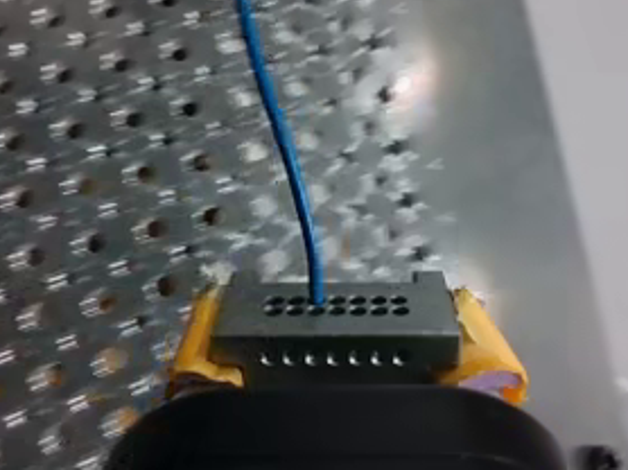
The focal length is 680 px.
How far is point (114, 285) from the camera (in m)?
0.230
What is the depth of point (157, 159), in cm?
23.7
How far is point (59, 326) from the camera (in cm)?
22.7
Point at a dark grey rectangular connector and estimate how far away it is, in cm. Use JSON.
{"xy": [378, 337], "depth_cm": 11.4}
